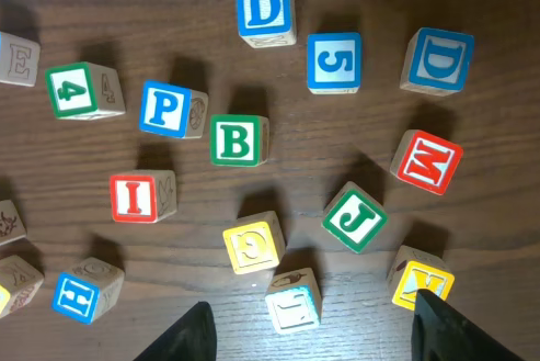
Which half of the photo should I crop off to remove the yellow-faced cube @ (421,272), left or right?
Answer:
right
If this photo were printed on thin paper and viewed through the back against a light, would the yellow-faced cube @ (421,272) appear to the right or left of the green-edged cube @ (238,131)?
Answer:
left
